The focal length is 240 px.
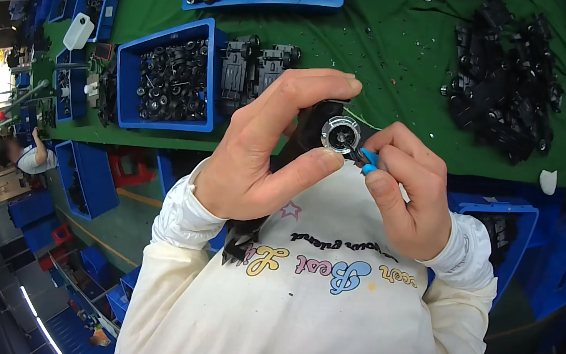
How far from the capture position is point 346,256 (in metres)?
0.232

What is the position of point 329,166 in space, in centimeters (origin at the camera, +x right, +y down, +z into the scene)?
(3.0, -0.6, 14.8)

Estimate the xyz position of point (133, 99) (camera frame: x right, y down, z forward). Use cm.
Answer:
(-64.5, -32.8, 84.2)

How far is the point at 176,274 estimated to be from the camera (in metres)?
0.267

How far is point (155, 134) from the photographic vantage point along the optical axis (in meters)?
0.870

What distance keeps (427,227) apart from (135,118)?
100.8 cm

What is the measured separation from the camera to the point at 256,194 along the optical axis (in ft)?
0.535

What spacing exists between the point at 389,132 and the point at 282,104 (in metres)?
0.104

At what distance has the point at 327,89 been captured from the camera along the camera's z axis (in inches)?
5.06

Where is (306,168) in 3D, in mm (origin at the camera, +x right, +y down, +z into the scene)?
(15, -5, 151)

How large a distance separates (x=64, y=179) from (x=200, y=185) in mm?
2472

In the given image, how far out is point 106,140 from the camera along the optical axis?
1032mm

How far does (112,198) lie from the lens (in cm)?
157.5

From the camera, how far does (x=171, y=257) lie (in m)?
0.280

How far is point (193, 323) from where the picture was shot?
18.0 centimetres
